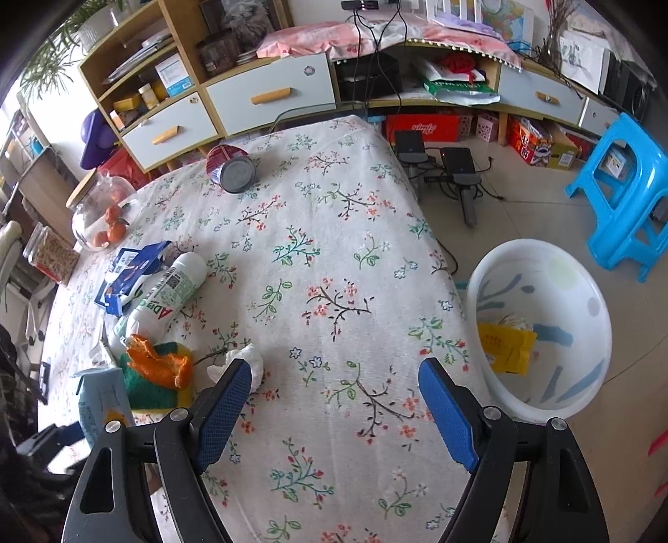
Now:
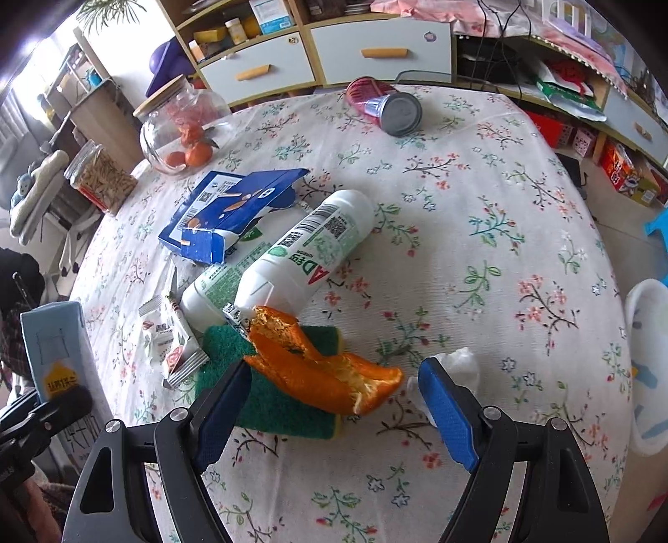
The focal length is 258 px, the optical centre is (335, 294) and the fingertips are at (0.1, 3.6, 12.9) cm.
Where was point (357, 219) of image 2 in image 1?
[188, 273]
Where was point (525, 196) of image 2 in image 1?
[331, 213]
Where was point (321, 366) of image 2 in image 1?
[159, 362]
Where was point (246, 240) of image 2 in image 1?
[135, 298]
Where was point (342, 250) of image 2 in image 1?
[179, 295]
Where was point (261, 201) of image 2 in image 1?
[140, 271]
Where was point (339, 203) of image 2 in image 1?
[177, 265]
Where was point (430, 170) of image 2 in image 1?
[254, 216]
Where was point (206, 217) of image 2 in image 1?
[115, 285]
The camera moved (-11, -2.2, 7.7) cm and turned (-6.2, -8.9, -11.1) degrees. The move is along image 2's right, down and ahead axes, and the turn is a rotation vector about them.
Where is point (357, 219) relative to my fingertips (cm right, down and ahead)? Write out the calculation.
In image 1: (188, 273)
Lens distortion: too large to triangulate
Depth by eye ≈ 15.2 cm
Right of the camera = (x - centre x) × depth / focal length = (357 - 335) × 15.2 / 258 = 1.3 cm
Down from the camera = (y - centre y) × depth / focal length = (219 - 294) × 15.2 / 258 = -4.4 cm
Offset = (right, down, depth) - fingertips = (1.3, -4.4, 15.2) - (0.1, 3.6, 12.9) = (1.2, -8.0, 2.3) cm
Would the fingertips close on that exact spot? no
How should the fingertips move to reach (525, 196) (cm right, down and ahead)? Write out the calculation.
In image 1: (331, 213)
Lens distortion: too large to triangulate
Depth by eye ≈ 16.4 cm
Right of the camera ≈ 16.2 cm
Down from the camera ≈ -8.3 cm
Offset = (right, down, depth) - fingertips = (16.2, -8.3, 16.4) - (0.1, 3.6, 12.9) = (16.1, -11.9, 3.5) cm
Would the fingertips close on that exact spot? no
